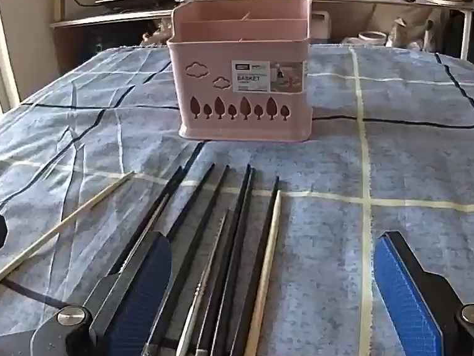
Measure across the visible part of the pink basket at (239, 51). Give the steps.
True span ≈ 13.7 cm
Edge pixels: (173, 70), (305, 68)
Span in pixels = √((305 − 173)² + (70 − 68)²) = 132 px
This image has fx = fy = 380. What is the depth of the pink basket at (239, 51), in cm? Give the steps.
Distance = focal length × true span ÷ span in pixels = 380 × 13.7 ÷ 132 = 39.4 cm
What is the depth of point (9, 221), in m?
0.288
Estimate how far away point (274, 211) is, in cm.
30.0
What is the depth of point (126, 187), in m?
0.334
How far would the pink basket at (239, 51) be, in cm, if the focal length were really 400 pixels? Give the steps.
Distance = focal length × true span ÷ span in pixels = 400 × 13.7 ÷ 132 = 41.5 cm
